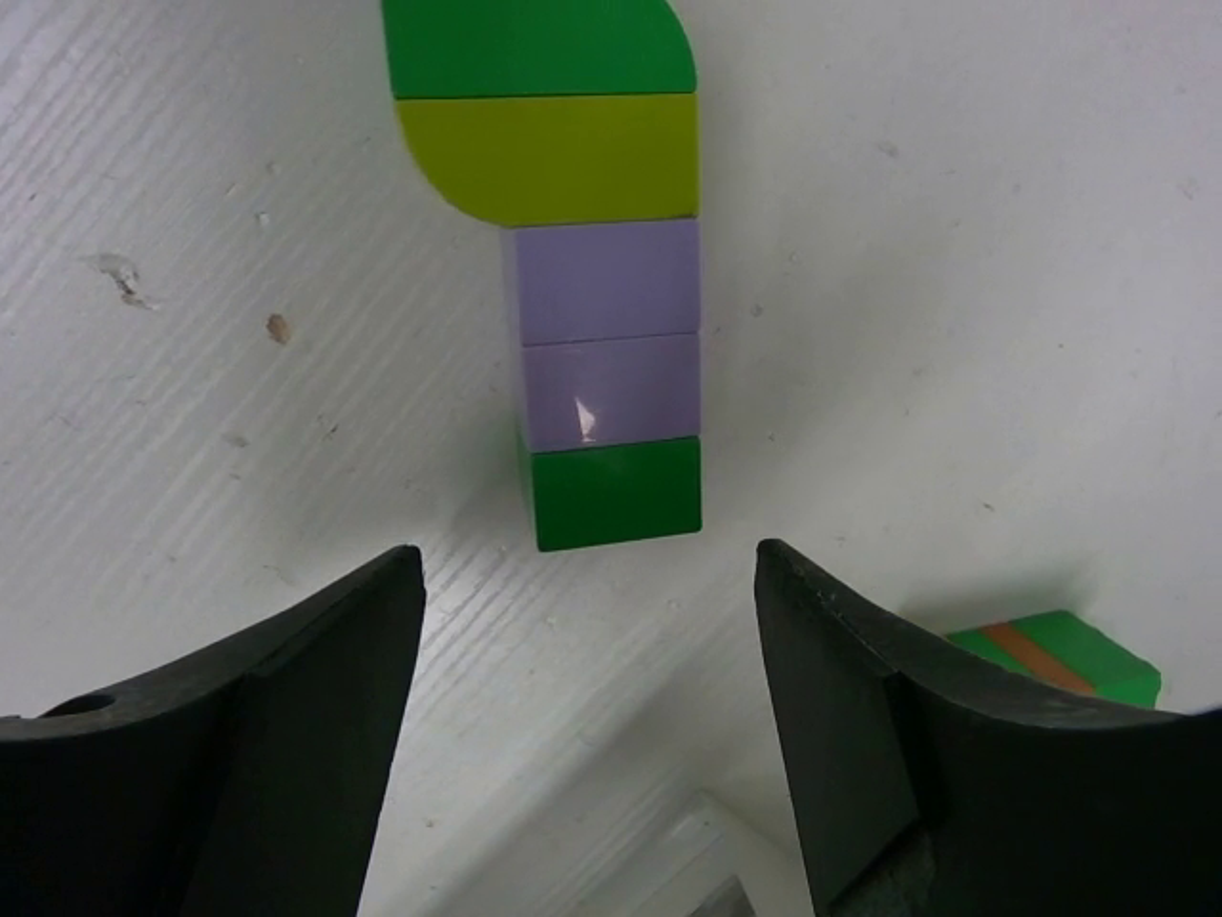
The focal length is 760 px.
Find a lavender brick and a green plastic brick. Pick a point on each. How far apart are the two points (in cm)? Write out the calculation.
Lavender brick: pixel (596, 281), depth ~ 12.5 cm
Green plastic brick: pixel (455, 48), depth ~ 11.0 cm
Difference in the image plane ~ 3.7 cm
Depth difference = 12.5 - 11.0 = 1.5 cm
Straight-line distance = sqrt(difference in the image plane**2 + depth difference**2) = sqrt(3.7**2 + 1.5**2) = 4.0 cm
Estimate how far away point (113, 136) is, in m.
0.131
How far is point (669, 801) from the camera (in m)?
0.204
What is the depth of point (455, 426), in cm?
16.0
